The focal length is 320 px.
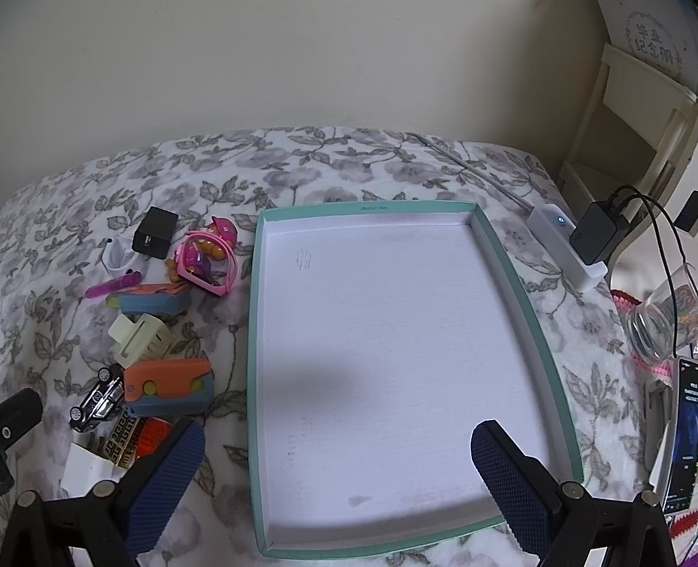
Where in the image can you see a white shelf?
[643,115]

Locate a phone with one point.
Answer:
(688,439)

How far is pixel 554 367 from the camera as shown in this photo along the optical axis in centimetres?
21.1

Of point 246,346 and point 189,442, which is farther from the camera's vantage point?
point 246,346

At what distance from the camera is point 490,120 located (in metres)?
0.48

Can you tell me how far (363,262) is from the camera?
304 mm

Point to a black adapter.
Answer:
(591, 230)

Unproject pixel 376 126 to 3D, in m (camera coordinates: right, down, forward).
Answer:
(0.048, -0.270, 0.502)

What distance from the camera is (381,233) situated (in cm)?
32.9

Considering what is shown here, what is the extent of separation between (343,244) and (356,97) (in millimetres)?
309

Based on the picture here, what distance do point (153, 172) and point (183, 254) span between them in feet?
0.92

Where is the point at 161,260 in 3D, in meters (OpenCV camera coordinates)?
(-0.202, -0.031, 0.308)

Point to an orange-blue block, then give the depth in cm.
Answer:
(171, 385), 19.7 cm

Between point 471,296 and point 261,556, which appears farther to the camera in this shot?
point 471,296

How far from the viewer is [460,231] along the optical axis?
33.9 cm

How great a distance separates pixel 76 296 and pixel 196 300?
177 millimetres

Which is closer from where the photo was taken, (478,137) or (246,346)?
(246,346)

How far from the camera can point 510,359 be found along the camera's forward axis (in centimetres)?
24.6

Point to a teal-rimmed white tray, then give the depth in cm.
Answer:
[552,371], 21.3 cm

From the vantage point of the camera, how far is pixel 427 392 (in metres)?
0.23

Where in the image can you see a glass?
[664, 324]

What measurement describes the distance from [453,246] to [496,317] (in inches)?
3.55

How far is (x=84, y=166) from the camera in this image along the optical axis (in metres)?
0.49
